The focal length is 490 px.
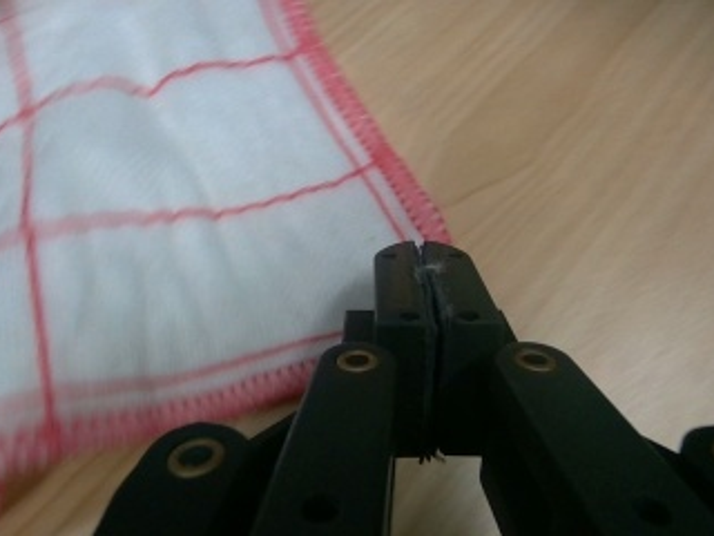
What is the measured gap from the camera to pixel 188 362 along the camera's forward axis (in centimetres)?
13.6

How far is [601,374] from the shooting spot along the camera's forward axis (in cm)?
14.6

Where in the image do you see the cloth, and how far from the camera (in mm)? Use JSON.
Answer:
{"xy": [146, 224], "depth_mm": 148}

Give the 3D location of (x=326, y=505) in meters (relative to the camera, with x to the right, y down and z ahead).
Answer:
(-0.003, 0.025, 0.051)

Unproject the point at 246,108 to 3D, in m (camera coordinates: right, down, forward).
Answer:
(-0.039, -0.056, 0.172)

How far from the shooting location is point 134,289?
141mm

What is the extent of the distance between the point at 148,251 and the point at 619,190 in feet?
0.526

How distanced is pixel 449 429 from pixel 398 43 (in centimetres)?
16.6

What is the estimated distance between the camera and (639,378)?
0.145 metres

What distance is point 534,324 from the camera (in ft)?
0.502

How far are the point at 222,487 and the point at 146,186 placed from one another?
0.400 ft

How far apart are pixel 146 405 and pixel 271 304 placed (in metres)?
0.043

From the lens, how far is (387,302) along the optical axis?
0.277 ft

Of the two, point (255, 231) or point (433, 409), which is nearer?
point (433, 409)

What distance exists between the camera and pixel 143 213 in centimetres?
15.0

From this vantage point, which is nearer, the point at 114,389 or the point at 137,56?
the point at 114,389

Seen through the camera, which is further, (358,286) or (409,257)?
(358,286)

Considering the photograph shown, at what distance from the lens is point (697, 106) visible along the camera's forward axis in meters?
0.185
